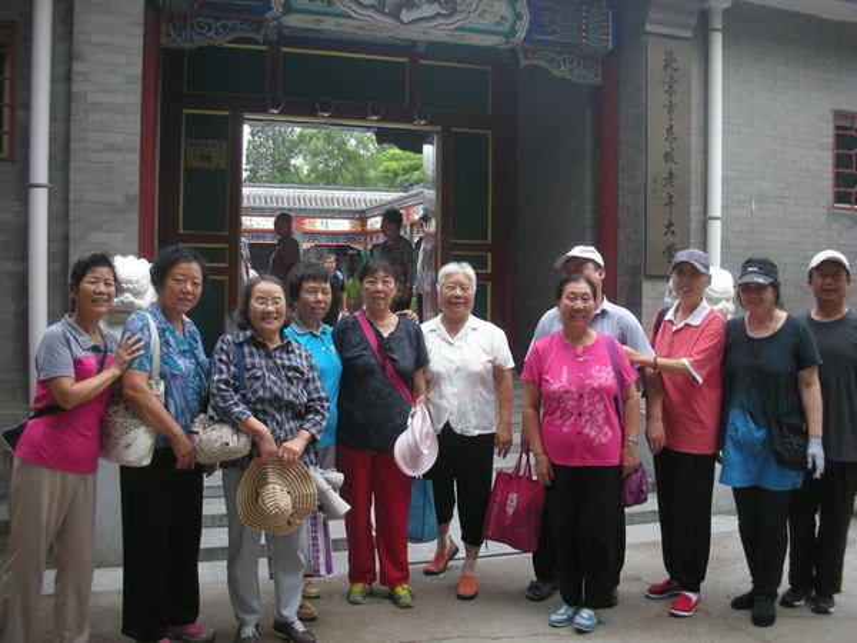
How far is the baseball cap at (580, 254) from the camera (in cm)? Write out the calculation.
Endpoints: (556, 260), (604, 261)
Physical span ≈ 22.3 cm
Span in the image = √((604 − 556)² + (261 − 260)²) = 48 px
Focal length ≈ 870 px
Depth = focal length × physical span / span in the image = 870 × 22.3 / 48 = 404.2 cm
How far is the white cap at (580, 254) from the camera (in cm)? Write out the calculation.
Endpoints: (556, 261), (604, 261)
Physical span ≈ 22.3 cm
Span in the image = 604 − 556 = 48 px
Depth = focal length × physical span / span in the image = 870 × 22.3 / 48 = 404.2 cm
